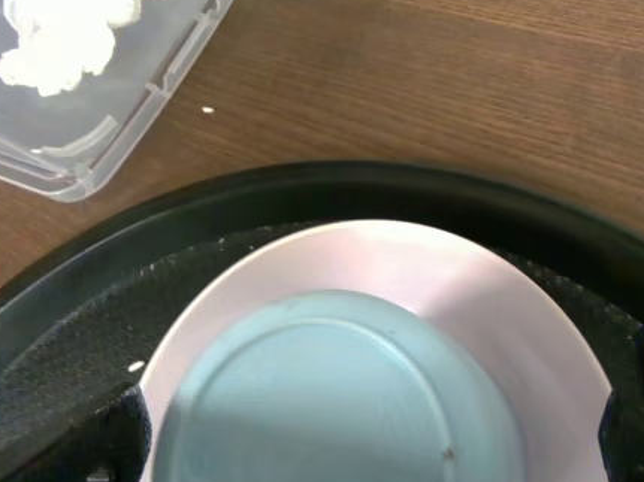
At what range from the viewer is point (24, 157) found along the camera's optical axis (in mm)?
260

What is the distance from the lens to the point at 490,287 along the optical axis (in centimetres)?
11.7

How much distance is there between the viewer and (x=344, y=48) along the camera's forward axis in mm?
231

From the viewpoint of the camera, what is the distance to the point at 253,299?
0.136 m

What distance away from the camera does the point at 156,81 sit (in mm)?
253

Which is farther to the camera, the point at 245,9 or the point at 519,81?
the point at 245,9

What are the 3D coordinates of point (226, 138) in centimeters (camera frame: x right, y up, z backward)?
(-4.4, 4.8, -23.0)

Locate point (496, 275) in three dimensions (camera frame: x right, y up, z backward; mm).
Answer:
(43, -8, -116)

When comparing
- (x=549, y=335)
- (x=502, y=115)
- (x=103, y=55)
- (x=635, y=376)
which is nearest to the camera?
(x=549, y=335)

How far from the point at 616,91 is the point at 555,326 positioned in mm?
123

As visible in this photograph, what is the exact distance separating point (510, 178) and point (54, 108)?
23.5 centimetres

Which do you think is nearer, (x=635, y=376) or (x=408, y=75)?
(x=635, y=376)

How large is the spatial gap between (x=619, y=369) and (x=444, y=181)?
80 mm

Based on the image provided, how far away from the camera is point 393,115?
8.15 inches

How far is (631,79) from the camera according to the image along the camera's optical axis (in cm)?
17.9

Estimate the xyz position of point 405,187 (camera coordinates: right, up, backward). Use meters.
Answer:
(0.030, 0.019, -0.170)

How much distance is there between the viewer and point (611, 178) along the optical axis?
16.7cm

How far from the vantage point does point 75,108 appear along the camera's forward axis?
26.2cm

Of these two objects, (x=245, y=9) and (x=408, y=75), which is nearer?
(x=408, y=75)

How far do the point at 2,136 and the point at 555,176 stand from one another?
10.83 inches

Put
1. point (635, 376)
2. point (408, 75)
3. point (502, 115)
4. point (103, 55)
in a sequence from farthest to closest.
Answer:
point (103, 55)
point (408, 75)
point (502, 115)
point (635, 376)

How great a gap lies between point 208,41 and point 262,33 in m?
0.030

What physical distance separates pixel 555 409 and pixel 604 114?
126 millimetres
